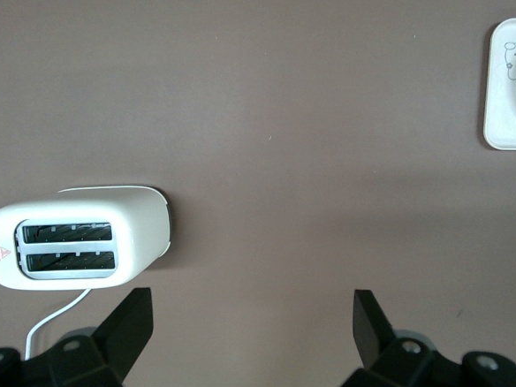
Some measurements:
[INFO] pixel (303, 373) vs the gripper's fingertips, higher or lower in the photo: lower
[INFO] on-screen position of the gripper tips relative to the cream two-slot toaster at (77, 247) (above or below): below
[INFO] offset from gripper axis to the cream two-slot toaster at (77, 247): left by 0.280 m and down by 0.067 m
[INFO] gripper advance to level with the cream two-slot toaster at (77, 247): 0.332 m
